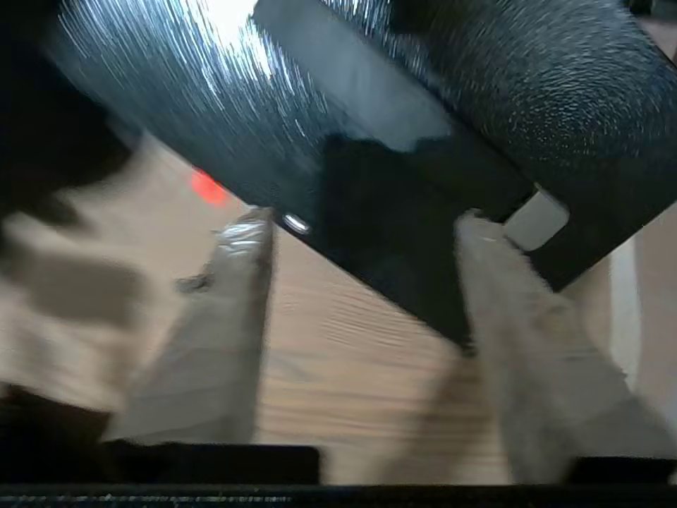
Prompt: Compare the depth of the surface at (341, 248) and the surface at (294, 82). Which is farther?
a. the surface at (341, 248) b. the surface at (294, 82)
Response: a

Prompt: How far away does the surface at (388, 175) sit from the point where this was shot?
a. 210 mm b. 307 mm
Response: a

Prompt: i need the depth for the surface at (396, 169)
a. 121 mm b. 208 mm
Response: b

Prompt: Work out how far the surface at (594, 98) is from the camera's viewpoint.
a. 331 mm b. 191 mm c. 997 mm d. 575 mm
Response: b

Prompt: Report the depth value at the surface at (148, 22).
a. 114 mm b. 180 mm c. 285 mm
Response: b

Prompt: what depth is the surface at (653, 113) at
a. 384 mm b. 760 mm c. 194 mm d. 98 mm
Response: c

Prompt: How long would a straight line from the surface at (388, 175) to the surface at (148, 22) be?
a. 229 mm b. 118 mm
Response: b

